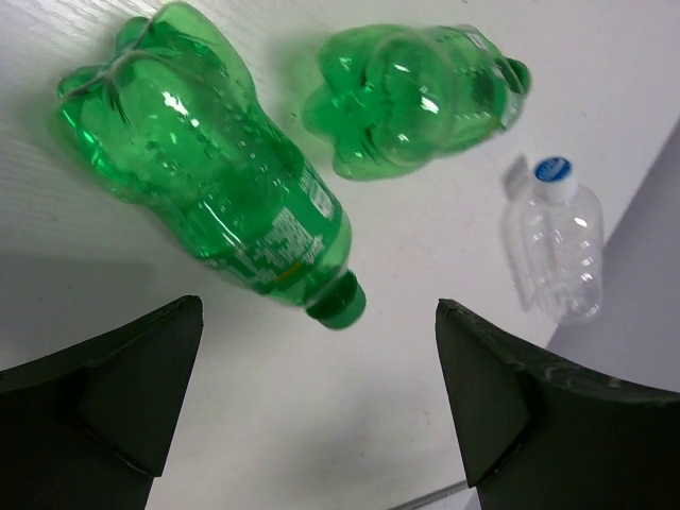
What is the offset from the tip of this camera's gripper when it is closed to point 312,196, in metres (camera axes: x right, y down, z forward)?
(-0.002, -0.041, 0.008)

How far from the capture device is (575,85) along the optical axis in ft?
1.12

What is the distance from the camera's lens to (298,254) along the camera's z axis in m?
0.16

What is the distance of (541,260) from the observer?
1.331ft

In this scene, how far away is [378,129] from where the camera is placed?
0.526ft

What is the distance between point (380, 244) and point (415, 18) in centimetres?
13.3

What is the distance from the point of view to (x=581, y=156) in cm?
39.9

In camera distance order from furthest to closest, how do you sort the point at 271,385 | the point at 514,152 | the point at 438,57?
1. the point at 514,152
2. the point at 271,385
3. the point at 438,57

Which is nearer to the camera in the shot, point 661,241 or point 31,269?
point 31,269

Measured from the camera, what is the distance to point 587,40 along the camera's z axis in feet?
1.06

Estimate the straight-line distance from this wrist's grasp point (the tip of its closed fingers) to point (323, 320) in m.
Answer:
0.07

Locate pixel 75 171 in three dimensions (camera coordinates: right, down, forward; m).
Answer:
(-0.097, -0.033, 0.157)

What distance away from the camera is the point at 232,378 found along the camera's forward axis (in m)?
0.25

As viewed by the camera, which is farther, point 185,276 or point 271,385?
point 271,385

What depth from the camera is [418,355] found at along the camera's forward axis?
1.222 feet

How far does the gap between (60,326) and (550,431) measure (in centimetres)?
18.8

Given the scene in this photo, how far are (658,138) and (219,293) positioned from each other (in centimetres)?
55.6

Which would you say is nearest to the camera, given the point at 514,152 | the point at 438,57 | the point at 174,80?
the point at 174,80

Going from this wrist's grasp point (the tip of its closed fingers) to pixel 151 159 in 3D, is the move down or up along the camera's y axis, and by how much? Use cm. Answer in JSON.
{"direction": "up", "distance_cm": 4.7}

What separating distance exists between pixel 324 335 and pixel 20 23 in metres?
0.22

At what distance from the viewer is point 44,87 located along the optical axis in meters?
0.14

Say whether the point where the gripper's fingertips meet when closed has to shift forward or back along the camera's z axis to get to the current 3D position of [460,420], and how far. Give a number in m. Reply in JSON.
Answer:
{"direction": "back", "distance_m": 0.031}

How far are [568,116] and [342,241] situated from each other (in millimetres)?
289

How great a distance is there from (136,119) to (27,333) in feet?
0.36

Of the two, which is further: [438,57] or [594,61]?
[594,61]

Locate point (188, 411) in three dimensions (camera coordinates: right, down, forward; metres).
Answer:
(-0.083, 0.089, 0.241)

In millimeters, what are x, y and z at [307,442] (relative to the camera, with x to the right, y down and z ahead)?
(-19, 144, 327)
